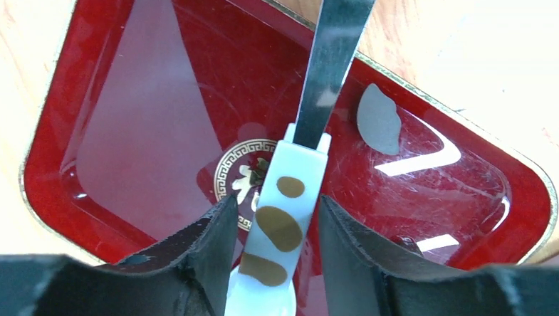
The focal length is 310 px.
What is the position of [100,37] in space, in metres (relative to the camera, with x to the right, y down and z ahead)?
(-0.092, -0.062, 0.157)

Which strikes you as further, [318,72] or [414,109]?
[414,109]

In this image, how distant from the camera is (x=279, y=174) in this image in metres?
0.12

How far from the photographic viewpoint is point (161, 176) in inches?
7.00

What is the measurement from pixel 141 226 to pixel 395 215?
0.489ft

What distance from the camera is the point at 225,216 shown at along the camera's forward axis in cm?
11.2

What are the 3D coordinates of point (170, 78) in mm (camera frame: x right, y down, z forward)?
(-57, -42, 163)

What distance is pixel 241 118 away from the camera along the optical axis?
16.2 centimetres

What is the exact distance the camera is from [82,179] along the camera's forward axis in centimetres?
18.7

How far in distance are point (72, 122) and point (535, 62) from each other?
0.776 ft

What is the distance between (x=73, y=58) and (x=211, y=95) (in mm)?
70

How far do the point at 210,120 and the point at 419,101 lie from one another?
103mm

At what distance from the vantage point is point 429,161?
15.2cm

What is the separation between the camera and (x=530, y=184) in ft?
0.45

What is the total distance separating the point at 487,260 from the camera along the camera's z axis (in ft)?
0.50

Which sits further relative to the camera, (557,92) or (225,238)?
(557,92)

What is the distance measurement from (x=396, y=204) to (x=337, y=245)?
7.6cm

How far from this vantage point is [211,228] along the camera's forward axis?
9.7cm

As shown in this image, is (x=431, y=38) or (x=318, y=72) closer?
(x=318, y=72)

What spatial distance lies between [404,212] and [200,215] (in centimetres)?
11.3

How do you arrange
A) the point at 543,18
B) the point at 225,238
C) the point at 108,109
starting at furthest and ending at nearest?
the point at 108,109 → the point at 543,18 → the point at 225,238

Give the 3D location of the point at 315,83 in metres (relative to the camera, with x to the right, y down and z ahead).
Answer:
(0.013, -0.027, 0.113)

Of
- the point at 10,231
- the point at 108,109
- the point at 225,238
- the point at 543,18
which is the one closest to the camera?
the point at 225,238
